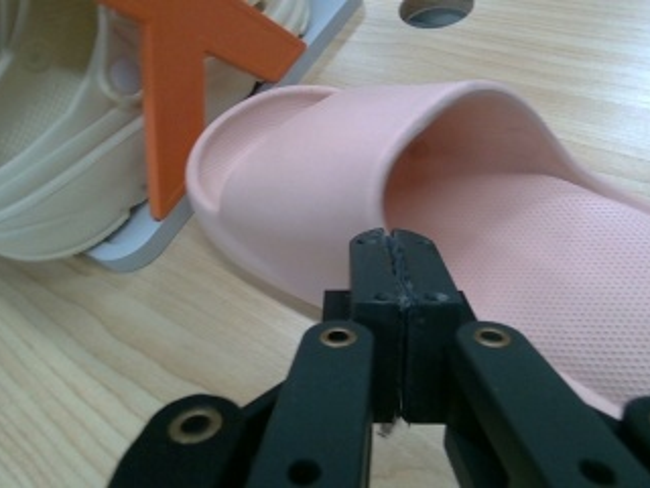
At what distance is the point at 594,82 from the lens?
8.85 inches

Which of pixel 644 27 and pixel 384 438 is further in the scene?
pixel 644 27

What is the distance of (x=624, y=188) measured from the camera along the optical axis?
0.190 metres

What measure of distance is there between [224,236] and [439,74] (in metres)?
0.161

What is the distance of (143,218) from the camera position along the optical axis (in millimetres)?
235

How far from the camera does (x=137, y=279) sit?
23.1 centimetres

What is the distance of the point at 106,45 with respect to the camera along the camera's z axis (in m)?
0.198

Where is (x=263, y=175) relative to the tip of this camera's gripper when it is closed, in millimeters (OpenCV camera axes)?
(-39, -32, 55)

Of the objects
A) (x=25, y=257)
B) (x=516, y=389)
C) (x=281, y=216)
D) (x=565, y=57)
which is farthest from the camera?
(x=565, y=57)

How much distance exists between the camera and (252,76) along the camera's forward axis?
0.826 feet

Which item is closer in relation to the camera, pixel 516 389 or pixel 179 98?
pixel 516 389

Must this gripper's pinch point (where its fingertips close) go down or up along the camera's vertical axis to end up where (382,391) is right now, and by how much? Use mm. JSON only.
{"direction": "down", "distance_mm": 20}

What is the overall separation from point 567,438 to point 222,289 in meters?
0.182

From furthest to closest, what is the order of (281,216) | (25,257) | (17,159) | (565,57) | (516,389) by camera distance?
(565,57) → (25,257) → (17,159) → (281,216) → (516,389)

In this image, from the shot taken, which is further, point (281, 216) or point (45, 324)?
point (45, 324)

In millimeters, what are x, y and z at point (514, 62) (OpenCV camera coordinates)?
(109, -105, 247)

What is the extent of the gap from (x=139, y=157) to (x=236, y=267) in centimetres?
7.3

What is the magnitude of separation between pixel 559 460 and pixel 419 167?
0.158 metres

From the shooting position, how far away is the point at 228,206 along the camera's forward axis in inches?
7.11

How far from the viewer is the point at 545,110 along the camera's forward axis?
22.3 cm

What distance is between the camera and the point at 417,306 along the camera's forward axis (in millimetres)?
75

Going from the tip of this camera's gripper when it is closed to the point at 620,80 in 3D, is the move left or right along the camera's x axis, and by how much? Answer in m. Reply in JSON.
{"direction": "right", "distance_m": 0.140}

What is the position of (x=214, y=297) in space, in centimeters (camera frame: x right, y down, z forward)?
(-5.2, 2.6, 21.3)

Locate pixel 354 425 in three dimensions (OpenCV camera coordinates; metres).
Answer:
(0.004, 0.022, 0.054)

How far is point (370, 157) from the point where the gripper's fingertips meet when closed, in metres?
0.035

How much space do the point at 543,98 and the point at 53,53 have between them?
0.876 feet
